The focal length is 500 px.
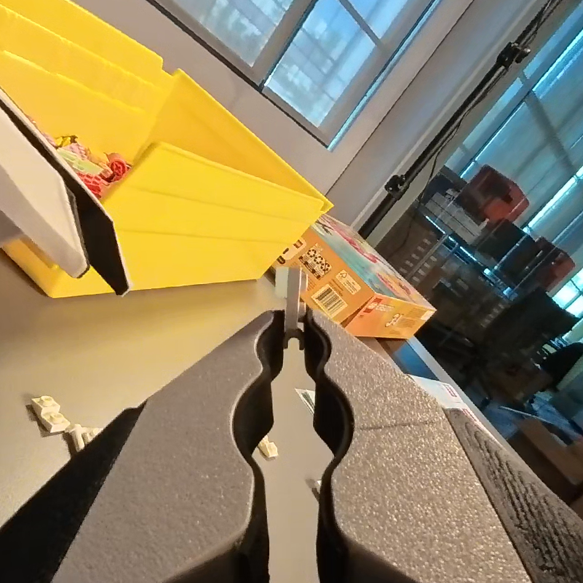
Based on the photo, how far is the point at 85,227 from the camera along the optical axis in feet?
0.549

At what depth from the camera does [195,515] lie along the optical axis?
0.232 ft

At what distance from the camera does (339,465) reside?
8.0 cm

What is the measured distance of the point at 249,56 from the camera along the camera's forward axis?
3225mm

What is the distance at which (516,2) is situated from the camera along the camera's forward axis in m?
3.359

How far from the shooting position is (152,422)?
9.1cm

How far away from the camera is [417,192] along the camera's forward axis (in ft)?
12.632

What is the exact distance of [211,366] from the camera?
0.352 feet

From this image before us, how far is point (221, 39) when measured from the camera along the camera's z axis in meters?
3.088
